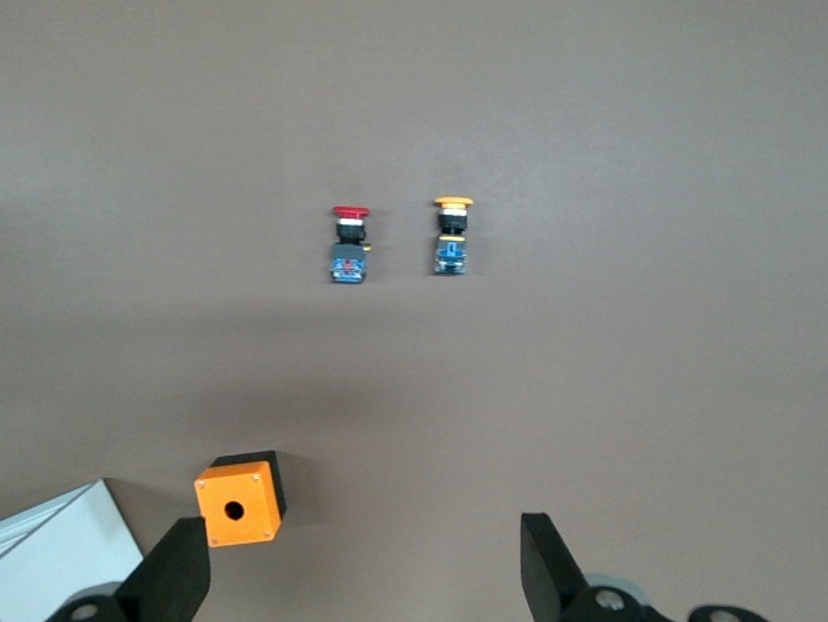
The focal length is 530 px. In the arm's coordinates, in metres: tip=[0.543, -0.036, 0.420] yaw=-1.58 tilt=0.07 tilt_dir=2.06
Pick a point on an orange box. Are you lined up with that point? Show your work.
Orange box: at (241, 501)
Going straight down, the gripper lands at: (408, 328)
Gap right in the image: about -0.173 m
Gap up in the image: about -0.174 m
Image right, in the arm's axes = (cos(yaw), sin(yaw)) = (cos(-1.58), sin(-1.58)) = (-0.009, -1.000)
Image up, in the arm's axes = (-sin(yaw), cos(yaw)) = (1.000, -0.009)
Move = gap right * image right + gap up * image up = -0.173 * (-0.009, -1.000) + (-0.174) * (1.000, -0.009) = (-0.172, 0.175) m
Target = tip + move = (0.543, -0.036) + (-0.172, 0.175) = (0.371, 0.139) m
Length of the move = sqrt((-0.172)^2 + 0.175^2) = 0.245 m
Lined up (within 0.02 m)? 0.245 >= 0.02, so no
